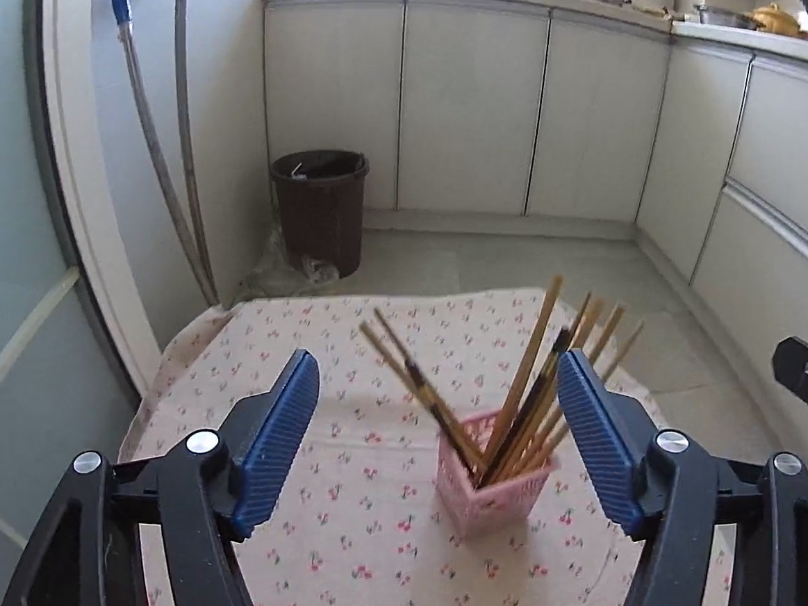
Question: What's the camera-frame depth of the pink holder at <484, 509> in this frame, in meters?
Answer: Roughly 0.292 meters.

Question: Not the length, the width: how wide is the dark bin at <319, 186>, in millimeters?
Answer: Around 210 millimeters across.

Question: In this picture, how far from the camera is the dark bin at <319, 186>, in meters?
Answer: It's about 0.951 meters away.

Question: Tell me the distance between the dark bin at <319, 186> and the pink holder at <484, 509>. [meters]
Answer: Around 0.809 meters, point to point.

